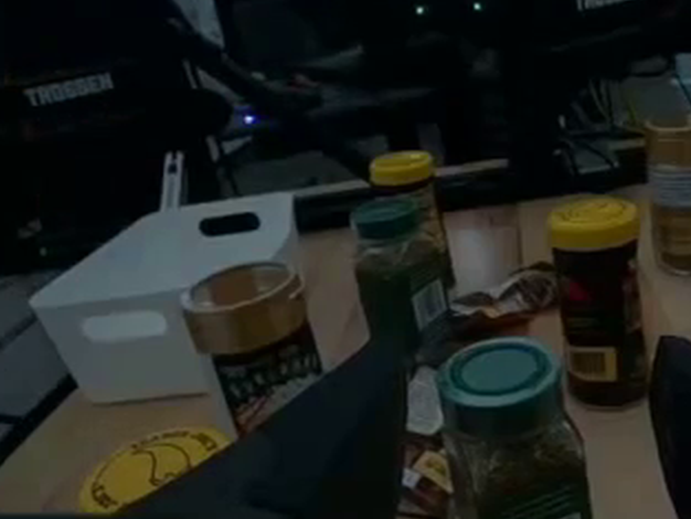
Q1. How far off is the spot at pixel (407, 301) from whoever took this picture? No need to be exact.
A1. 44 cm.

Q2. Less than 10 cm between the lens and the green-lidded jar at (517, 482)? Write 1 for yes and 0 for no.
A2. 0

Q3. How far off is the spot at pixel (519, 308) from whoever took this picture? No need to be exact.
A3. 49 cm.

